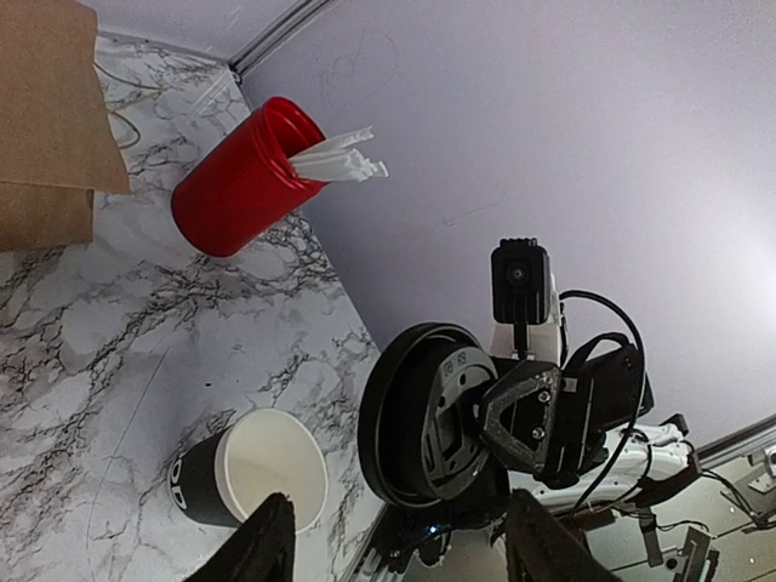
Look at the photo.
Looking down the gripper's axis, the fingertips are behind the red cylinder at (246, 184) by 0.298 metres.
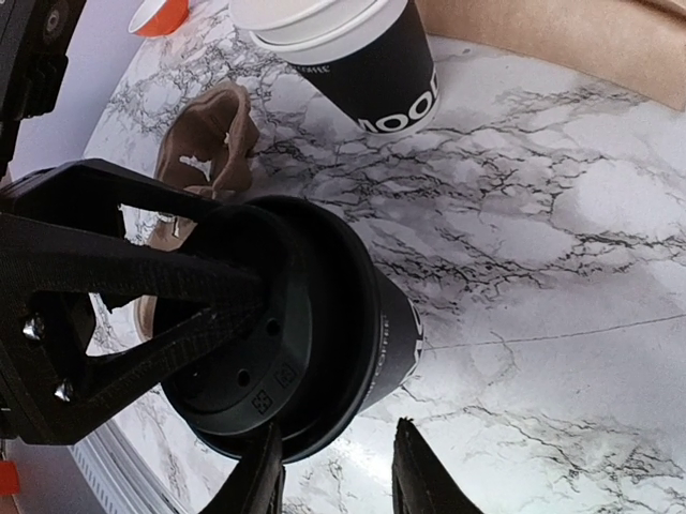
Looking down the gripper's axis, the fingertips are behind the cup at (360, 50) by 0.111 metres.
